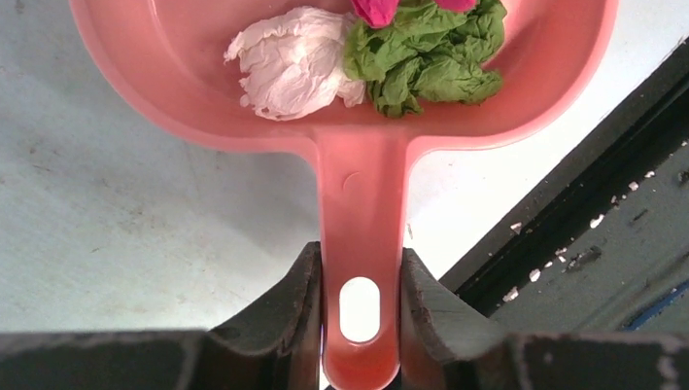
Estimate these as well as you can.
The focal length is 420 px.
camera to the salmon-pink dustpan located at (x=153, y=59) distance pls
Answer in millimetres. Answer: 125
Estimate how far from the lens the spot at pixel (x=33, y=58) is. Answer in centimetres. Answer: 13.4
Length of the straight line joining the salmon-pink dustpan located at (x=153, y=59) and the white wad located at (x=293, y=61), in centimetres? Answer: 4.0
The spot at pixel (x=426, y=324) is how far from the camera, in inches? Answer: 3.2
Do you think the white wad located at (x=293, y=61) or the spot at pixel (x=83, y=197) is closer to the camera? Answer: white wad located at (x=293, y=61)
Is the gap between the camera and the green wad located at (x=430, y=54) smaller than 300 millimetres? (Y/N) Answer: Y.
